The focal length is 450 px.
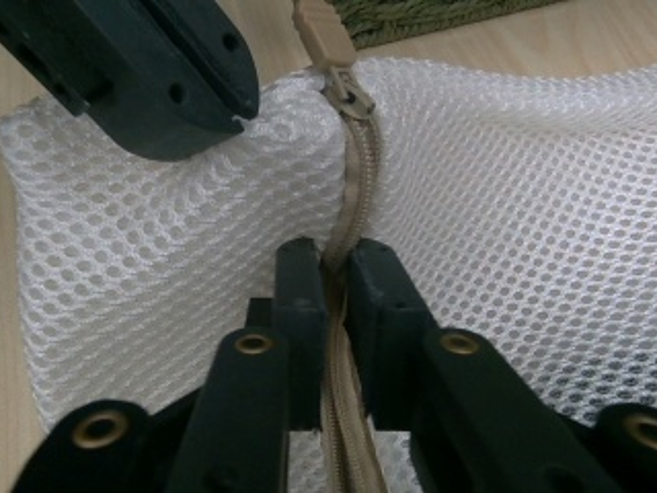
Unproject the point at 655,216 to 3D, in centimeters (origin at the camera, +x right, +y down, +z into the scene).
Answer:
(9.5, -0.9, 13.8)

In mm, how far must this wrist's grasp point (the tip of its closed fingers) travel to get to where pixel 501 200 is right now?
62

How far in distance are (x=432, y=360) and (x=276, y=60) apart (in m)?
0.16

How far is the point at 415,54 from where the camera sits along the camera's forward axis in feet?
0.63

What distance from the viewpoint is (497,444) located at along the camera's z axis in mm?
49

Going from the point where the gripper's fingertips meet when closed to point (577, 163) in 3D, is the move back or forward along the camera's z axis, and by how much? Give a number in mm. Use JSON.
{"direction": "forward", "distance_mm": 32}

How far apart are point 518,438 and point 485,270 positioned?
0.09 meters

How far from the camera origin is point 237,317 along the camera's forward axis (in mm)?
104

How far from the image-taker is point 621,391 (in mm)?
119

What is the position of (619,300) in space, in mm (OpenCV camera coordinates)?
(81, 15, 131)

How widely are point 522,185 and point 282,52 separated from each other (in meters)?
0.12

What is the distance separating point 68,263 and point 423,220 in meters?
0.10

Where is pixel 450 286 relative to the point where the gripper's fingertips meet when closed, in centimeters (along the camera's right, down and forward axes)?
(3.5, 0.5, 1.9)

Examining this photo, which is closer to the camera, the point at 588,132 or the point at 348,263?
the point at 348,263

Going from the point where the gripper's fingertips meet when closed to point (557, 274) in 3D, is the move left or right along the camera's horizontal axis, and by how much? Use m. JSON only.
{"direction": "right", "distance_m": 0.066}

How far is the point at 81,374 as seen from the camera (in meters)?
0.10

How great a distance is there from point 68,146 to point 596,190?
0.15m

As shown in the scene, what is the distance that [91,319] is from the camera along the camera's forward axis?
101 mm

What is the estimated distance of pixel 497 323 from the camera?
0.13 meters

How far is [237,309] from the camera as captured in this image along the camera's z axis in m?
0.10

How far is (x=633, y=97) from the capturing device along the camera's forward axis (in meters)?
0.15

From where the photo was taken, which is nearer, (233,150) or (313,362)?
(313,362)

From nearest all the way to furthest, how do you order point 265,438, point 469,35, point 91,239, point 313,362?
point 265,438 → point 313,362 → point 91,239 → point 469,35

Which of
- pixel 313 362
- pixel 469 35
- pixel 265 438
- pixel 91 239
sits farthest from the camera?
pixel 469 35

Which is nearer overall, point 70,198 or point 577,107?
point 70,198

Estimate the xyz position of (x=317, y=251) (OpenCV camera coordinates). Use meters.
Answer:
(-0.003, 0.001, 0.095)

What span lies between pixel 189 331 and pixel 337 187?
0.05 metres
